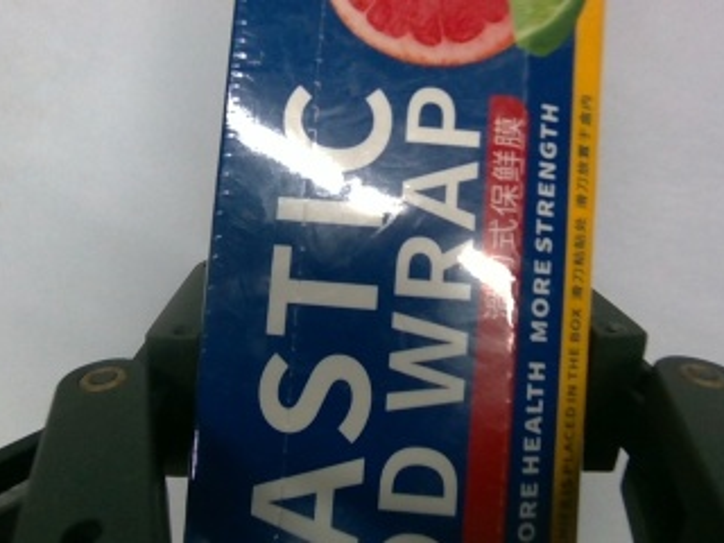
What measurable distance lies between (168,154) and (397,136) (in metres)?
0.080

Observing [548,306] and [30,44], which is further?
[30,44]

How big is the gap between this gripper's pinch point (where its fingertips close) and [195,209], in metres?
0.051

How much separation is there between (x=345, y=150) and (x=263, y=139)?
1.0cm

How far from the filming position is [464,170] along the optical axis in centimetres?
6.1

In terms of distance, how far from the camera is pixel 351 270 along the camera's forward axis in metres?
0.060

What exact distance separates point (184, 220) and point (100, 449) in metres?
0.075

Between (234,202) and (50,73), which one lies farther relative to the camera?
(50,73)

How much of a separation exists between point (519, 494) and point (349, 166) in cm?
4.6

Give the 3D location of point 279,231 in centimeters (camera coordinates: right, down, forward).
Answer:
(-1.0, -0.5, 6.0)

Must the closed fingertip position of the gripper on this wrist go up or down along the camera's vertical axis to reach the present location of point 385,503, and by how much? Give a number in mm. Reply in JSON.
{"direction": "down", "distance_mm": 22}

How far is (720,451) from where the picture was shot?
0.181 feet

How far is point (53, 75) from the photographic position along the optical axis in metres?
0.120

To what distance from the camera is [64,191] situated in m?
0.119

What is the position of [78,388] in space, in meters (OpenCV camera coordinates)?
(-0.038, 0.016, 0.064)

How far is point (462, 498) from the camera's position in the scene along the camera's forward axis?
0.200ft

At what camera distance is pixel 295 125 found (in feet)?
0.199

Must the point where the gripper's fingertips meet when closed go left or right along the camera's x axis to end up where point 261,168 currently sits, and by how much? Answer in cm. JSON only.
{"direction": "left", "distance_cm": 1.7}

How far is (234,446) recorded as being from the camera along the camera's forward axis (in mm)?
60

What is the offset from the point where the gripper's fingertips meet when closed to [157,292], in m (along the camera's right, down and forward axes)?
(-0.055, -0.001, 0.006)

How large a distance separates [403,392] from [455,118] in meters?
0.034

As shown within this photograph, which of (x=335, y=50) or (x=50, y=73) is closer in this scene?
(x=335, y=50)

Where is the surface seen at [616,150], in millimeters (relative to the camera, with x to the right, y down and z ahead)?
(62, -30, 122)

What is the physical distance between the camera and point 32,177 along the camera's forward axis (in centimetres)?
11.9
